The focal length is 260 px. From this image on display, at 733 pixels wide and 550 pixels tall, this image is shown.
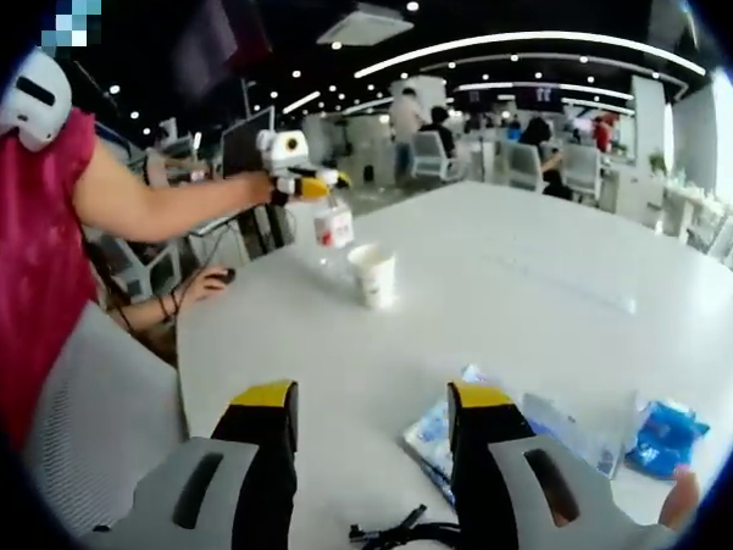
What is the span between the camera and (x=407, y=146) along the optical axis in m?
2.88

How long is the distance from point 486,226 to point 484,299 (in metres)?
0.31

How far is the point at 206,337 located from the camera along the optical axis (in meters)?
0.38

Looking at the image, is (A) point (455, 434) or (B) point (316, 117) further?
(B) point (316, 117)

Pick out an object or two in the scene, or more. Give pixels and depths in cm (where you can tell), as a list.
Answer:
- flat blue-and-clear packet (548, 428)
- paper cup (373, 277): 36.3 cm
- small crumpled blue wrapper (668, 438)
- clear bottle (331, 233)
- big pale worktop (523, 264): 43.3 cm

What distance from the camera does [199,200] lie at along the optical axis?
35.5 centimetres

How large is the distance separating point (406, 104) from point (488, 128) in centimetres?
117.6

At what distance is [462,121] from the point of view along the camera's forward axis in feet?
9.75

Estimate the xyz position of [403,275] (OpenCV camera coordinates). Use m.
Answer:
(0.067, 0.000, 0.470)

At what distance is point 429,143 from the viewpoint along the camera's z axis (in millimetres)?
2485

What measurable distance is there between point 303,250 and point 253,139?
1.249ft

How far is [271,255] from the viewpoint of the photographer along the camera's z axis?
2.115ft

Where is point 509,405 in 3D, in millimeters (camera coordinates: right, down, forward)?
(53, 49, 78)

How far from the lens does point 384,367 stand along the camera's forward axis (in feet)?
0.97

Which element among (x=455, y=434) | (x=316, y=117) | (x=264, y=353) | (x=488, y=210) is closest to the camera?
(x=455, y=434)

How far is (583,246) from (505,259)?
9.26 inches

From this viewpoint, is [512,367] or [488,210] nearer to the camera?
[512,367]

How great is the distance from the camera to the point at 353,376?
0.29 m
